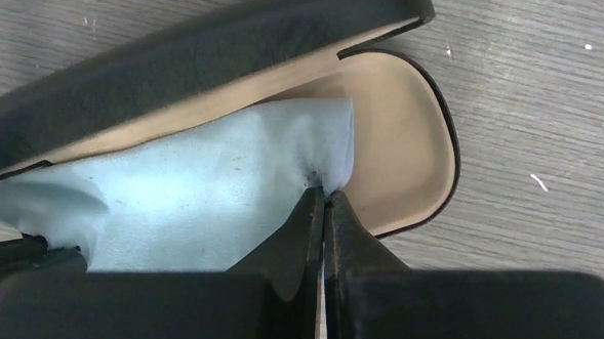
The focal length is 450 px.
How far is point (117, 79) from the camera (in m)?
0.109
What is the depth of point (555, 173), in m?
0.162
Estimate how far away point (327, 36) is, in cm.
10.7
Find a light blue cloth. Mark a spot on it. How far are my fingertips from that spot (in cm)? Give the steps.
Where the fingertips would meet: at (322, 200), depth ~ 14.9 cm
Light blue cloth: at (168, 205), depth ~ 16.2 cm
Ahead = object depth - fingertip depth = 16.2 - 14.9 = 1.3 cm
Right of the fingertips ~ -5.7 cm
Down from the fingertips ~ 0.3 cm
Distance = sqrt(ahead**2 + right**2 + down**2) = sqrt(1.3**2 + (-5.7)**2 + 0.3**2) = 5.9 cm
